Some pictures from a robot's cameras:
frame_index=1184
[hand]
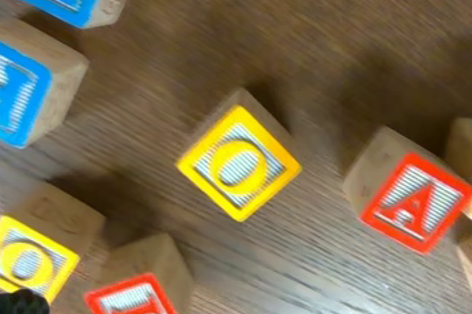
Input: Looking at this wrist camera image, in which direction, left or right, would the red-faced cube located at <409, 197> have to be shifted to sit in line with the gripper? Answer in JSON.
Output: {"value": "left"}
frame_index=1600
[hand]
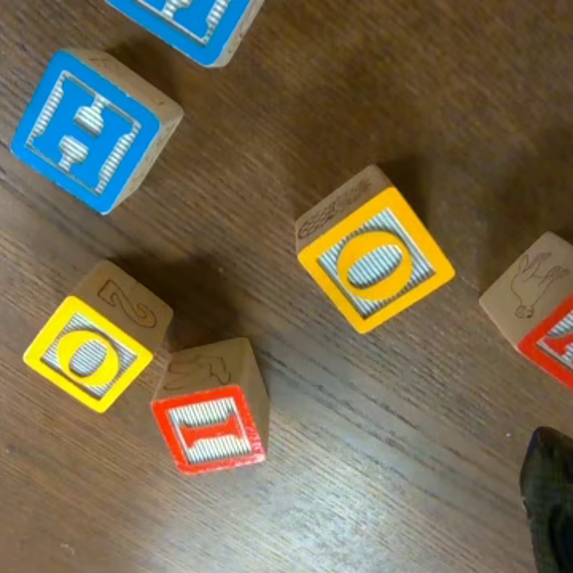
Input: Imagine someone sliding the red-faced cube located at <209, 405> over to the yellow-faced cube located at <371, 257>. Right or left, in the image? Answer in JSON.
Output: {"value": "right"}
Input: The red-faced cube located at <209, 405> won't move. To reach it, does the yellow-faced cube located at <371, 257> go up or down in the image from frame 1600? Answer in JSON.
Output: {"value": "down"}
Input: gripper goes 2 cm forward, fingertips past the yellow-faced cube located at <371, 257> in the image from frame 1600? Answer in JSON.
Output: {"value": false}
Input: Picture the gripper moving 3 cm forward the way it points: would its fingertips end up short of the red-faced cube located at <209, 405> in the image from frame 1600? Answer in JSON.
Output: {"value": true}
